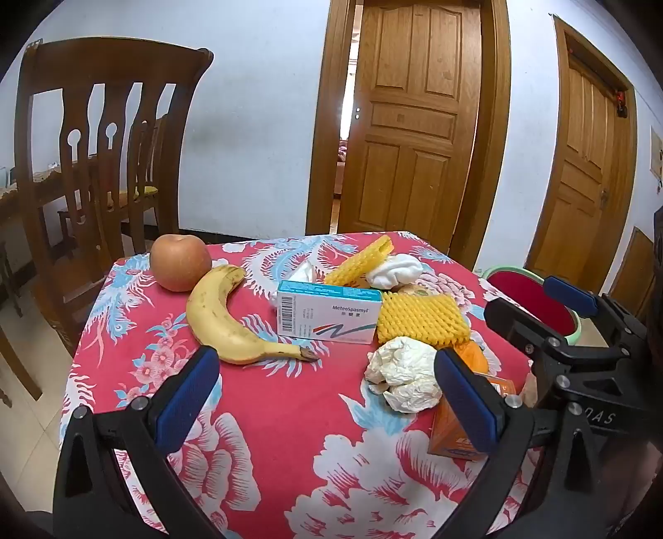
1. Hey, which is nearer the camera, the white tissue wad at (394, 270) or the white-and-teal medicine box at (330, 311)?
white-and-teal medicine box
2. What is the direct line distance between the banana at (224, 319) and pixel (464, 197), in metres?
1.501
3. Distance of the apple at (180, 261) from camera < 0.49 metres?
yes
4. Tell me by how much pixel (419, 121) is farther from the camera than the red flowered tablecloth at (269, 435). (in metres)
1.113
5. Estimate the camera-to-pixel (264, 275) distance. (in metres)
0.316
